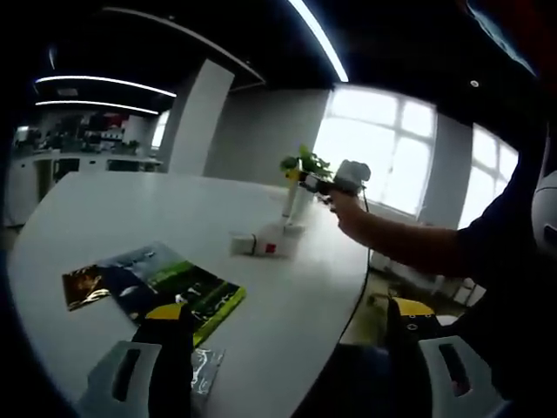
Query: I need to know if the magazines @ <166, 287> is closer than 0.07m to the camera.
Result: No
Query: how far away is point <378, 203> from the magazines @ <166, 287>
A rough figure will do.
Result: 2.5m
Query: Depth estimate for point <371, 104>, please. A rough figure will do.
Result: 2.2m
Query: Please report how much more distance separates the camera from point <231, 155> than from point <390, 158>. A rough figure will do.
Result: 1.2m
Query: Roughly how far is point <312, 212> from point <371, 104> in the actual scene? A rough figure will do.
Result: 2.4m
